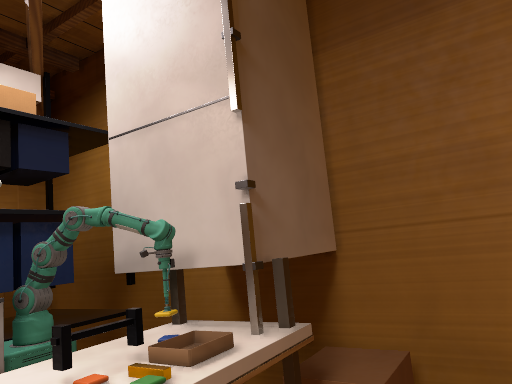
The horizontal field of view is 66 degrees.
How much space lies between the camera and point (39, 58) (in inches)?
119.49

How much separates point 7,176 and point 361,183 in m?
2.081

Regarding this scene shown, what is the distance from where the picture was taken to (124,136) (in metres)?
2.033

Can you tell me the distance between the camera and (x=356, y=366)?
1.812m

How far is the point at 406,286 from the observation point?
208.7 centimetres

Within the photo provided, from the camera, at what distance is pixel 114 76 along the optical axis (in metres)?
2.108

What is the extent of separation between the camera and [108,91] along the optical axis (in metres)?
2.128

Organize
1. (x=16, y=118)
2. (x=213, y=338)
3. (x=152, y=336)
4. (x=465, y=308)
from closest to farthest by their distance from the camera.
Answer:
(x=213, y=338), (x=152, y=336), (x=465, y=308), (x=16, y=118)

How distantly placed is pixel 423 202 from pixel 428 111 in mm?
481

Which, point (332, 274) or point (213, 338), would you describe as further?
point (332, 274)

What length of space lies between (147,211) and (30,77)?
192.5 centimetres

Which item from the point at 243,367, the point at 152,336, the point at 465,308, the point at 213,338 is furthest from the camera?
the point at 465,308

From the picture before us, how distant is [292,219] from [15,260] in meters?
1.518

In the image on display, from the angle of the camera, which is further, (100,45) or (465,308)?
(100,45)

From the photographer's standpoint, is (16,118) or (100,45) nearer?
(16,118)

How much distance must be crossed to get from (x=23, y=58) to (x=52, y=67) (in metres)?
0.270

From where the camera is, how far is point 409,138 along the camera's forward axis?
6.972ft

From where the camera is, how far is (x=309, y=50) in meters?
2.406

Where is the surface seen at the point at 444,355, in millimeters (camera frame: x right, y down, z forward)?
(941, 816, 1971)

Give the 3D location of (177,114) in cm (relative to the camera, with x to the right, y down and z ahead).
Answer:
(-36.4, -36.0, 183.2)

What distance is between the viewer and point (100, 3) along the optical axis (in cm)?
285.8

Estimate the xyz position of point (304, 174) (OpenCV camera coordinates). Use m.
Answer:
(0.254, -0.092, 2.067)

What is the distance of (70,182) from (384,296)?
3049 mm
